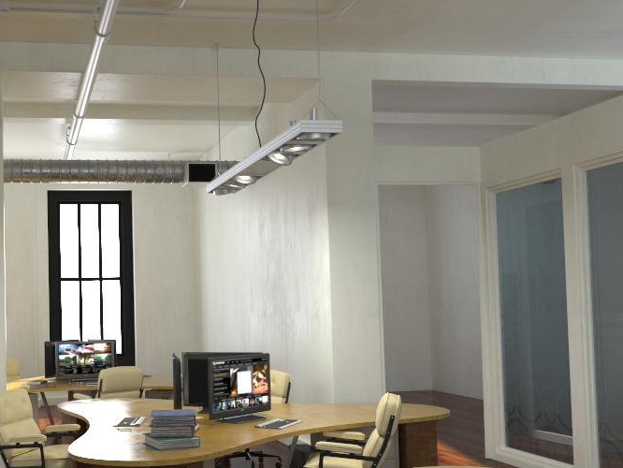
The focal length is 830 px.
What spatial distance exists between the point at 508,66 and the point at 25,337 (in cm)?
909

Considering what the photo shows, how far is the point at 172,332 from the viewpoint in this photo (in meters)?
15.2

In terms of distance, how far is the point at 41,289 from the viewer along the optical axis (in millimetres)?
14491

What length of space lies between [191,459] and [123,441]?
855 mm

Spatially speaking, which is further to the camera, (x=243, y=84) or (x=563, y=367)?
(x=243, y=84)

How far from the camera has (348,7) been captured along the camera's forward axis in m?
7.79

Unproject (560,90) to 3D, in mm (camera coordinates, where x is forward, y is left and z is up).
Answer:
(11702, -3173, 1854)

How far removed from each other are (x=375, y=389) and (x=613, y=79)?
4.54 meters

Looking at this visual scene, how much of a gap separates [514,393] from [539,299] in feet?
3.59

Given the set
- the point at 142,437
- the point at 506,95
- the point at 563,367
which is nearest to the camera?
the point at 142,437

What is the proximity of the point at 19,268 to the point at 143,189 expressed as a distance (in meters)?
2.75

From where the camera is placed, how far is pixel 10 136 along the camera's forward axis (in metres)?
12.3

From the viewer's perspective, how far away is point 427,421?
7.40 meters

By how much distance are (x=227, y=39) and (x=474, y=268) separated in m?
8.24

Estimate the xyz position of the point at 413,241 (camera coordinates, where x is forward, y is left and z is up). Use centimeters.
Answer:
(1704, -196, -17)

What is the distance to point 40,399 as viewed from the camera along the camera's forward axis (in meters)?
14.3

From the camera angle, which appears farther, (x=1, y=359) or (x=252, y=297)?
(x=252, y=297)

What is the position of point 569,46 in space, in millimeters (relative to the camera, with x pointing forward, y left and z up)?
(9720, -2712, 2007)

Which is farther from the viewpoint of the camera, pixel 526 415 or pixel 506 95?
pixel 506 95

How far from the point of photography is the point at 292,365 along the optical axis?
33.3ft

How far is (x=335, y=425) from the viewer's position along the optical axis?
6.75 m

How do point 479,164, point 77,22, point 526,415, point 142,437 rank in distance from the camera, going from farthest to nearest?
point 479,164 > point 526,415 > point 77,22 > point 142,437

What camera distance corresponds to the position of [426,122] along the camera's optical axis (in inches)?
494
